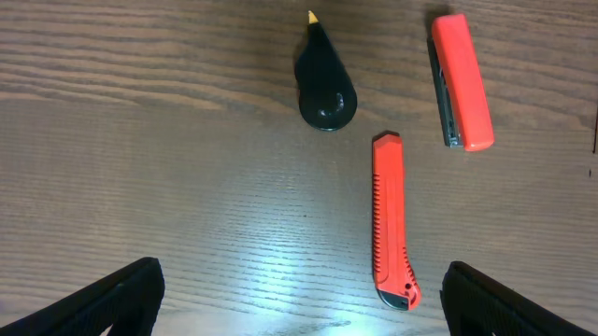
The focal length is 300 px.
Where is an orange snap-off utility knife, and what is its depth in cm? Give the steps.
Position in the image: (397, 286)
Edge pixels: (379, 138), (400, 308)
Span in the image = sqrt((400 - 379)**2 + (308 - 138)**2) = 171 px
Physical span ~ 14.5 cm
Depth = focal length * physical span / span in the image = 300 * 14.5 / 171 = 25.4 cm
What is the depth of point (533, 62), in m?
0.252
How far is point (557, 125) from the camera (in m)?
0.256
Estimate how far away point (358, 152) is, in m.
0.261
